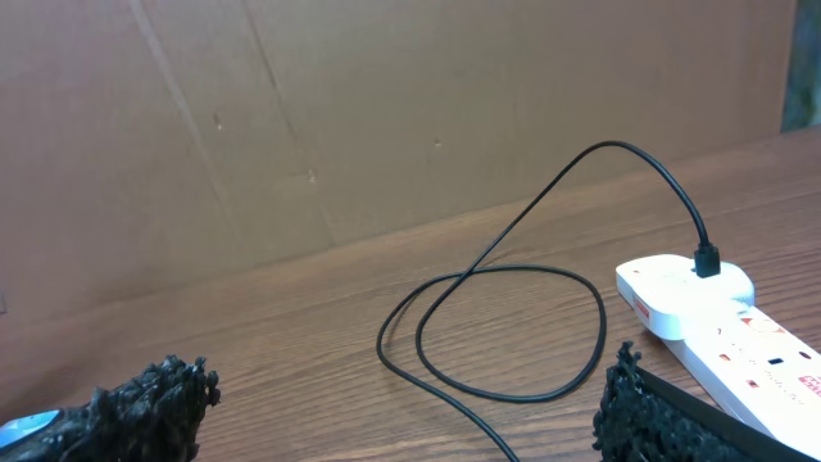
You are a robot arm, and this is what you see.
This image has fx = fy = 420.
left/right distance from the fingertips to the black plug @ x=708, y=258 Roughly 0.228 metres to the right.
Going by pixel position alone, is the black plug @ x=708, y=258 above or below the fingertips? In the photo, the black plug @ x=708, y=258 is above the fingertips.
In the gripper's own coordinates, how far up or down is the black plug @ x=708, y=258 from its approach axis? The gripper should go 0.079 metres down.
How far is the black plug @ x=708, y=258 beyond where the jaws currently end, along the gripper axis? Around 0.206 metres to go.
